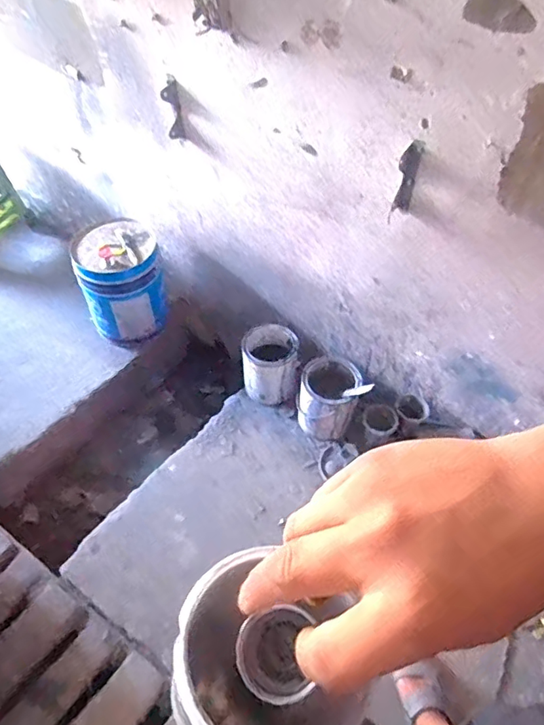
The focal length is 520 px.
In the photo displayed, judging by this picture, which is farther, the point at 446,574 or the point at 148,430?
the point at 148,430

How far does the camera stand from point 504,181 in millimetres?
1026

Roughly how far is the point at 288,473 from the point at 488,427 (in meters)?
0.610

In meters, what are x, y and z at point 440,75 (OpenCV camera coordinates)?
(0.308, -0.523, 0.948)

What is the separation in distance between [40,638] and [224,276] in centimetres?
118.1

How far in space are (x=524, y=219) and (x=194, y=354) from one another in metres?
1.279

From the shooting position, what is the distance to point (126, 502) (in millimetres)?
1449

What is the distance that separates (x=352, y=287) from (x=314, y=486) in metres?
0.603

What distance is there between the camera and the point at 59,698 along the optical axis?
120.3 cm

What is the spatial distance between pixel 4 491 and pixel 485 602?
1759mm

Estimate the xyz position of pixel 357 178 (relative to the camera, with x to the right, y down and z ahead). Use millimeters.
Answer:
(200, -430, 1215)

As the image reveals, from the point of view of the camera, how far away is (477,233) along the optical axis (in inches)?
44.47

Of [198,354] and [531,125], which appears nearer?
[531,125]

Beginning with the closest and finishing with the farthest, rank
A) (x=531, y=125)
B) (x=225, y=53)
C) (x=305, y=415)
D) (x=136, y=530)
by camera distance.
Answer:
(x=531, y=125)
(x=225, y=53)
(x=136, y=530)
(x=305, y=415)

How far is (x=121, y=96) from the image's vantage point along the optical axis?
1513 mm

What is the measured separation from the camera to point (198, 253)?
71.19 inches

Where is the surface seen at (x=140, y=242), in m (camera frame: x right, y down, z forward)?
(-0.425, -0.387, 1.681)

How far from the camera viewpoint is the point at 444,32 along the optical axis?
2.953ft

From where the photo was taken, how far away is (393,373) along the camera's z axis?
1635 millimetres

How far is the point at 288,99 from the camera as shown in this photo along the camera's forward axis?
46.80 inches

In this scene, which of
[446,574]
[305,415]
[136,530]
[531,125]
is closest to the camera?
[446,574]

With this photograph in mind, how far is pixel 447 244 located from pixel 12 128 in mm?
1757
